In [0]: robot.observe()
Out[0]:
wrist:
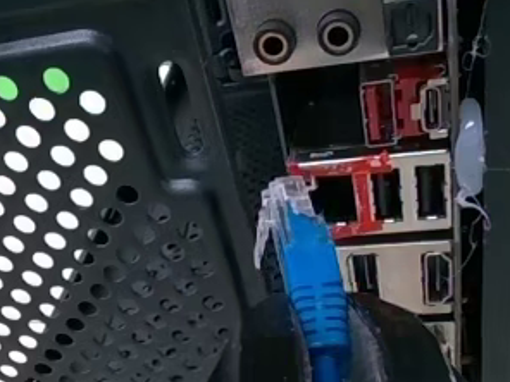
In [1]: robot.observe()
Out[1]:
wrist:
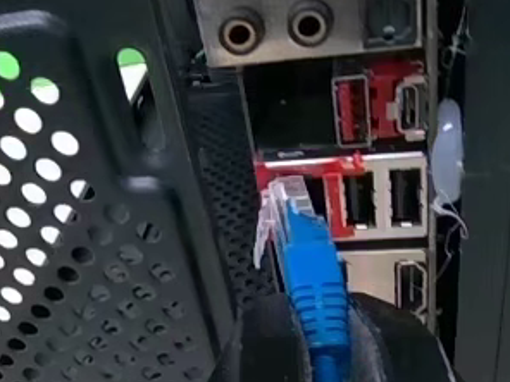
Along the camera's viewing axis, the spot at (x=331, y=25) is 0.116 m out.
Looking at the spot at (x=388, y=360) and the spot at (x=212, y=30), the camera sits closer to the spot at (x=388, y=360).
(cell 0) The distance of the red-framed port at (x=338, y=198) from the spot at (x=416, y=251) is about 0.022 m.
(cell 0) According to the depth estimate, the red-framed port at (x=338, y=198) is 0.146 m from the camera.
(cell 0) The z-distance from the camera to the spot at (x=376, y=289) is 0.158 m.
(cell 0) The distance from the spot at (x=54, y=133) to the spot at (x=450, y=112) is 0.077 m.
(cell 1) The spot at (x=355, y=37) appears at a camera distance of 0.117 m.
